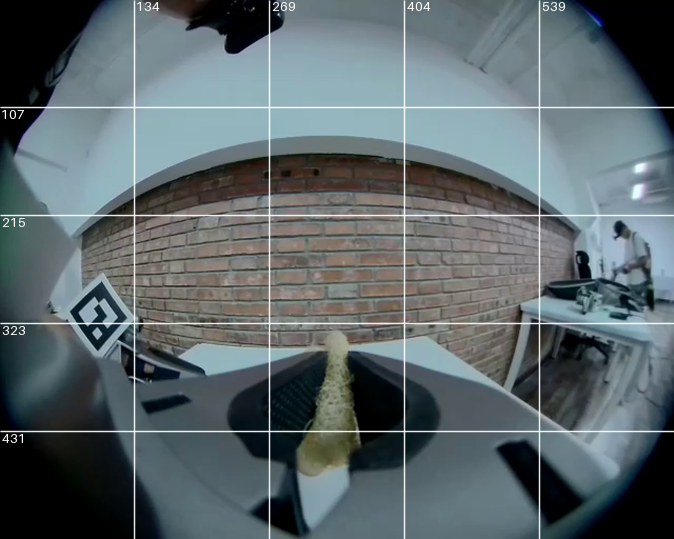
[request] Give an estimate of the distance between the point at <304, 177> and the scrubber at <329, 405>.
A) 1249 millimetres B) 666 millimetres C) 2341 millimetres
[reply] B
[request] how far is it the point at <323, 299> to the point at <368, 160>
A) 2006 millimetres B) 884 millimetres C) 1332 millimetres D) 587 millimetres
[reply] D
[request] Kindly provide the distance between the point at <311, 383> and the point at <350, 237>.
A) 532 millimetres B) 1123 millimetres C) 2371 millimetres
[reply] A
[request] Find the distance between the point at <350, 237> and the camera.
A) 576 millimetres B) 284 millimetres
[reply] A
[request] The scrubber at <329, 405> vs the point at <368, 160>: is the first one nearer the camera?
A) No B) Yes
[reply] B
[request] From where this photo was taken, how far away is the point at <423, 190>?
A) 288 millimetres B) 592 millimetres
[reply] B
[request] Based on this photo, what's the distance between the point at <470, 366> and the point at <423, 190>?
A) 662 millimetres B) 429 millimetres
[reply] A
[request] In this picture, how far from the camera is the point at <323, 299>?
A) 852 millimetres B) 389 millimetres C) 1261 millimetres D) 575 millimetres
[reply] D
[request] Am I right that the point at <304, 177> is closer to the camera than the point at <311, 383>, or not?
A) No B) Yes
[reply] A
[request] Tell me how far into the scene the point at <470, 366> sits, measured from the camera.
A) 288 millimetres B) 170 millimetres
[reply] A
